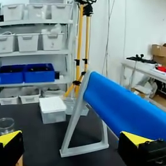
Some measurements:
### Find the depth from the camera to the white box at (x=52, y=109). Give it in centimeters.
~54.9 centimeters

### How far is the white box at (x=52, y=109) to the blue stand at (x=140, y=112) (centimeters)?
~42.9 centimeters

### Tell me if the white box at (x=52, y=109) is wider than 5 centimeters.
Yes

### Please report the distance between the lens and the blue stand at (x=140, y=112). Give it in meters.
~0.159 meters

